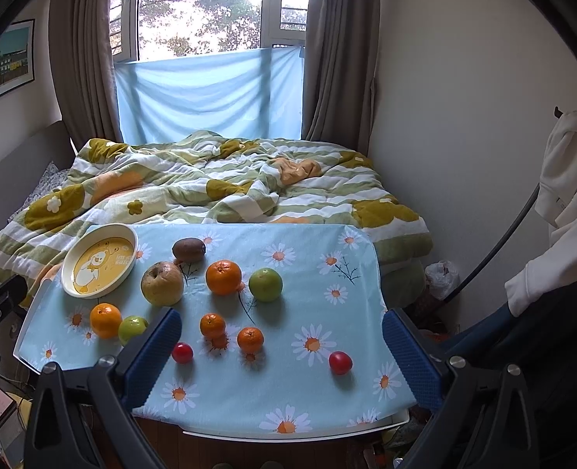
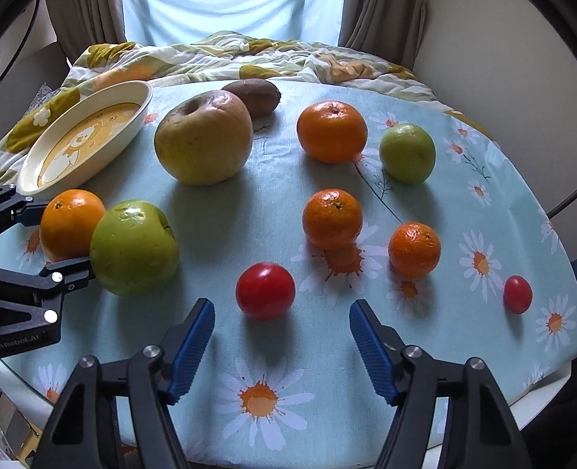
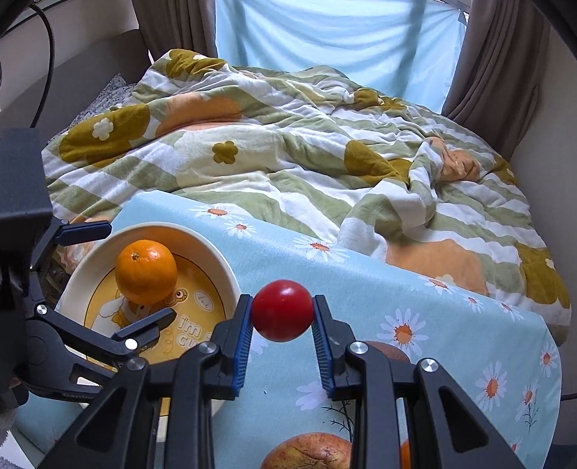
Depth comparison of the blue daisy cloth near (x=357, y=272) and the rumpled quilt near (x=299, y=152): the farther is the rumpled quilt.
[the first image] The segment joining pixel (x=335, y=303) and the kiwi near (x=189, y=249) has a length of 27.0 centimeters.
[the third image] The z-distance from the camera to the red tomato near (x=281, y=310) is 10.2 centimeters.
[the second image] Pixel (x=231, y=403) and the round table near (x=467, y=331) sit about 16.6 centimeters from each other.
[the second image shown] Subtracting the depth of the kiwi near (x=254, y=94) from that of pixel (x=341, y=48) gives 73.6 centimeters.
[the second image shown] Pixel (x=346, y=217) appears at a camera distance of 13.1 centimeters.
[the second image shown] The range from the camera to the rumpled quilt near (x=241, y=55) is 81.1 centimeters.
